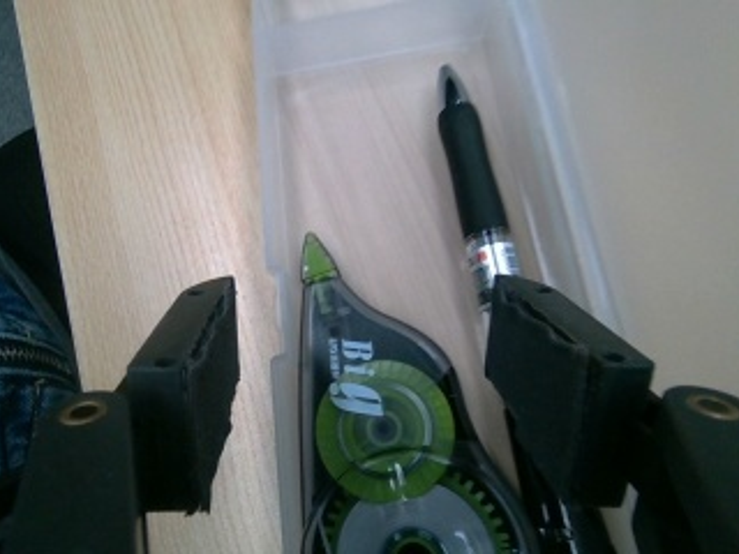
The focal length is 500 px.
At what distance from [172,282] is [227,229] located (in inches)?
0.89

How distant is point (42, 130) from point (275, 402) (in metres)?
0.124

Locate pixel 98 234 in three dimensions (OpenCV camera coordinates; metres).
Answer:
(-0.084, -0.013, 0.148)

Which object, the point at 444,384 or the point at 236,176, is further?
the point at 236,176

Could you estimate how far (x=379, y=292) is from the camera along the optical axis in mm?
138

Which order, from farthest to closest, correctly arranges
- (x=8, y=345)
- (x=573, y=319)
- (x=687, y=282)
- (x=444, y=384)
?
(x=8, y=345), (x=687, y=282), (x=444, y=384), (x=573, y=319)

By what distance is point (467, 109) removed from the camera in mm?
142

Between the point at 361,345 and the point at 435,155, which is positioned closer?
the point at 361,345

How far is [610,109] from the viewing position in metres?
0.151

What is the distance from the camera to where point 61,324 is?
200 mm

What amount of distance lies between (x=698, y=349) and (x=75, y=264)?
0.172 metres

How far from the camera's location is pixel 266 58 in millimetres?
164

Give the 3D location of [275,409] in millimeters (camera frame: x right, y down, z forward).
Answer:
(-25, 35, 130)

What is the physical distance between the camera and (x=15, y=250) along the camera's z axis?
8.55 inches

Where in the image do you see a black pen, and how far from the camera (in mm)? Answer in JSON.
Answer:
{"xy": [472, 174], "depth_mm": 137}

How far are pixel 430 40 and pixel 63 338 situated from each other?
178 millimetres

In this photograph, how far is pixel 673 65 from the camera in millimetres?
155

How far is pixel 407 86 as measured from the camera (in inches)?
6.21
